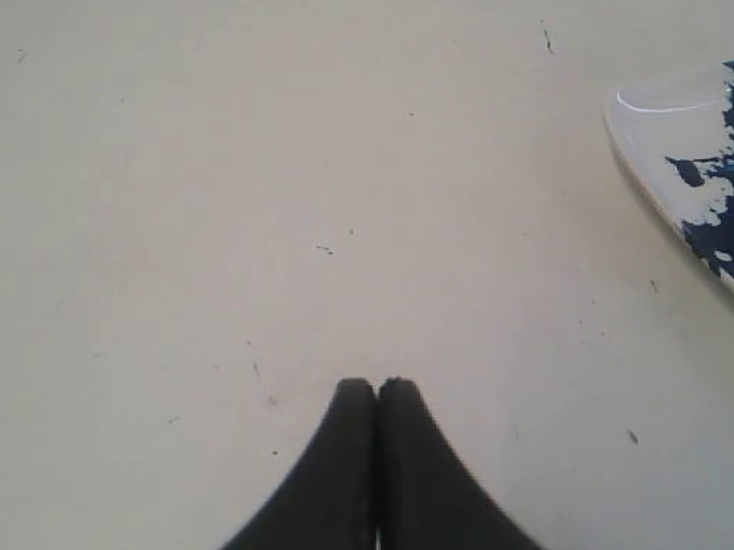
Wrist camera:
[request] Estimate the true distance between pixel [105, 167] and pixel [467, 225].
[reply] Roughly 176 millimetres
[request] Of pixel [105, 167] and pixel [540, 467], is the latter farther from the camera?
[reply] No
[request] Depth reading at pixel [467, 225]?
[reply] Roughly 326 millimetres
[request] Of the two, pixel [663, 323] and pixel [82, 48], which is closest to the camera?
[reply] Pixel [663, 323]
